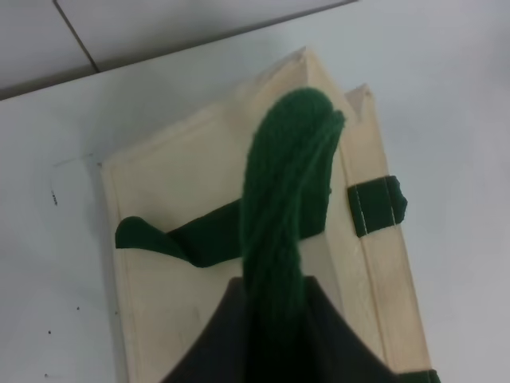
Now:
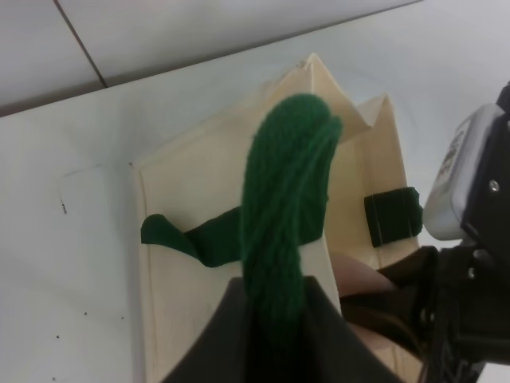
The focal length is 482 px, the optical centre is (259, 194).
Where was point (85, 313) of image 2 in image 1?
[77, 309]
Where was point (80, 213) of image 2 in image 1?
[72, 205]
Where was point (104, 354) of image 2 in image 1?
[97, 351]
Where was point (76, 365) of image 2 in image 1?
[69, 363]
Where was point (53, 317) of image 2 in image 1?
[44, 312]
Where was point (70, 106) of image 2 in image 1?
[60, 93]
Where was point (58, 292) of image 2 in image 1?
[49, 287]
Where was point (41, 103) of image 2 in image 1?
[31, 89]
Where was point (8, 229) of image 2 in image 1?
out of view
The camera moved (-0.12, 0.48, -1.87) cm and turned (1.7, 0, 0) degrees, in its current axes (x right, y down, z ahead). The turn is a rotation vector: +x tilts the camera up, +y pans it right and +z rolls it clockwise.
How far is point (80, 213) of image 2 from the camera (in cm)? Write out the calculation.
Same point in image 1: (72, 205)
Lens distortion: small
With the camera's turn undone = (72, 205) rotated by (-1.7, 0, 0) degrees = (72, 219)
Shift in x = 72 - 80 = -8 px, too small to triangulate
Estimated depth ≈ 46.8 cm
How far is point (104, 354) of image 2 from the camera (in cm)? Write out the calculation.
Same point in image 1: (97, 351)
Lens distortion: small
With the camera's turn undone = (97, 351) rotated by (-1.7, 0, 0) degrees = (95, 367)
Shift in y = 367 - 354 = 13 px
Pixels from centre = 367 - 194 = 173 px
Depth = (focal length × move down - pixels from centre × move ahead) / shift = (482 × 0.48 - 173 × (-1.87)) / 13 = (231.36 - (-323.51)) / 13 = 554.87 / 13 = 42.7 cm
